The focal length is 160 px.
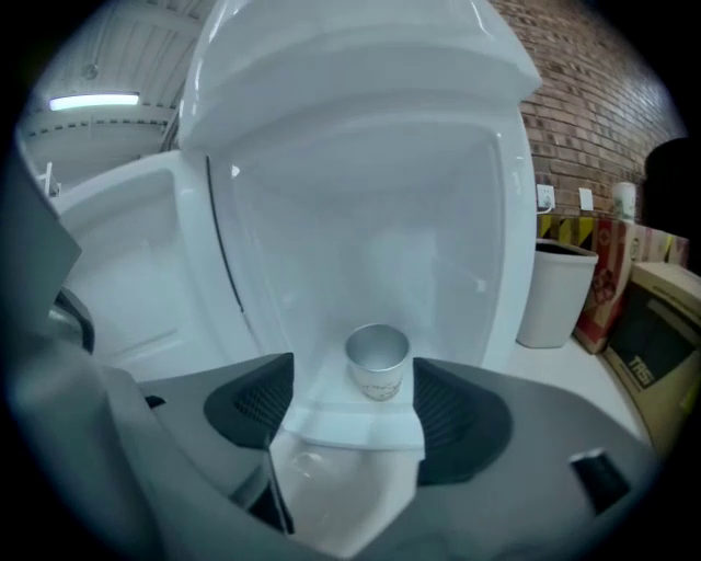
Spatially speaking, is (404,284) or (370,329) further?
(404,284)

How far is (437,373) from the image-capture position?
0.202 feet

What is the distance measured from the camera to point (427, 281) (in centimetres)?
28.1

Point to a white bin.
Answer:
(555,289)

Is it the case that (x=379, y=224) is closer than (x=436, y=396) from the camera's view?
No

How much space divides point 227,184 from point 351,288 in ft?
0.850

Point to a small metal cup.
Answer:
(378, 362)

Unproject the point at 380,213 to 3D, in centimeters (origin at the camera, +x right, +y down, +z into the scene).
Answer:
(4.9, -11.0, 26.6)

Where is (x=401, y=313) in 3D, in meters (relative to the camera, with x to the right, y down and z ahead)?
(0.097, 0.070, 0.309)

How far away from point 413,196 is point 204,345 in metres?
0.328

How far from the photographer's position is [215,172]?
5.08 inches

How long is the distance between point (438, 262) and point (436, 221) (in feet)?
0.221

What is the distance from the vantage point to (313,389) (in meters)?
0.206

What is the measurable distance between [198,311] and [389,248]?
28.0 cm

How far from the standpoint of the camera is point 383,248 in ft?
0.946

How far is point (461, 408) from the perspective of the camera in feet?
0.156

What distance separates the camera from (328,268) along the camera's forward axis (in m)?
0.318

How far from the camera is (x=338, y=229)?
0.964 ft

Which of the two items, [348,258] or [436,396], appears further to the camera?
[348,258]
